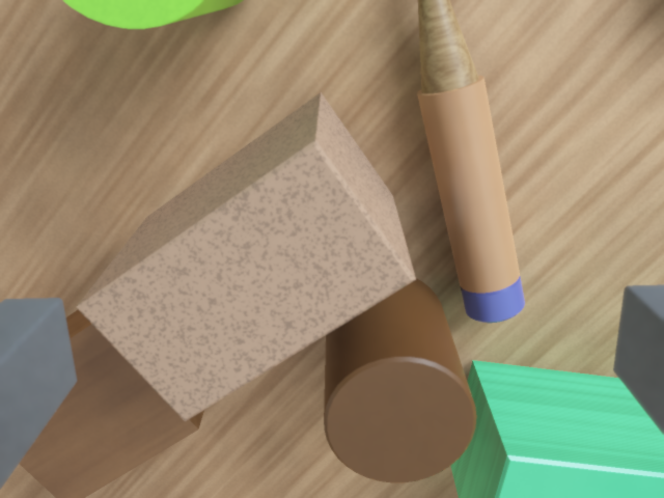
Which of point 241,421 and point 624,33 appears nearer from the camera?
point 624,33

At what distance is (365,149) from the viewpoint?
182 mm

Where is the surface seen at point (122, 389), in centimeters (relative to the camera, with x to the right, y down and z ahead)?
(-5.7, 3.8, 17.8)

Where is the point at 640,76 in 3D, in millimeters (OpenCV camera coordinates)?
(82, -46, 175)

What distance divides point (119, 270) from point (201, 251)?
0.022 meters

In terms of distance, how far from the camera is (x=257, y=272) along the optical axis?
13.3 cm

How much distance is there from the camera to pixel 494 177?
17.0 centimetres

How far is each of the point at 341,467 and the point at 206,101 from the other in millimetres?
129

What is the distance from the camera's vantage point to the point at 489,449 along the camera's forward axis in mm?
180

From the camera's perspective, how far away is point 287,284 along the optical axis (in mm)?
134

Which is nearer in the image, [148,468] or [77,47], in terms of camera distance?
[77,47]

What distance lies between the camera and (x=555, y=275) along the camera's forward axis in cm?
19.7

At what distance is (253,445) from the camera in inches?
8.68

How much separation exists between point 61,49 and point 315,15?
67mm

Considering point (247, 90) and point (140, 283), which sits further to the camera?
point (247, 90)

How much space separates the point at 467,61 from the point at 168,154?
0.084 m

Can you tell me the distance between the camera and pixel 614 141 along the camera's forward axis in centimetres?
18.1

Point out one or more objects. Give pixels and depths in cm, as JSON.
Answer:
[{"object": "cylinder", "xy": [397, 390], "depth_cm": 15.3}, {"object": "block", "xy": [102, 420], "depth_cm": 18.2}, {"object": "marker", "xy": [467, 167], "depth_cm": 16.7}, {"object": "box", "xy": [252, 263], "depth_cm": 13.2}]
